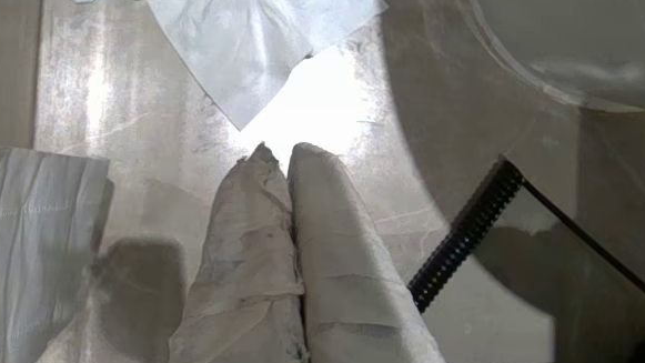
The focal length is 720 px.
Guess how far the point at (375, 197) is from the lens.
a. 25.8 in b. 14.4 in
a

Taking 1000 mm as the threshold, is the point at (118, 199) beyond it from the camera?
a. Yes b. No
b

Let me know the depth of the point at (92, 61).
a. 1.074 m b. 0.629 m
b

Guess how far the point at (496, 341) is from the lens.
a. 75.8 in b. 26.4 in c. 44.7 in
b

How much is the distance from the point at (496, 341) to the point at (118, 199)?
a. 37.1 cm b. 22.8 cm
a

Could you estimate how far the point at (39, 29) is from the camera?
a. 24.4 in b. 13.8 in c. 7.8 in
a

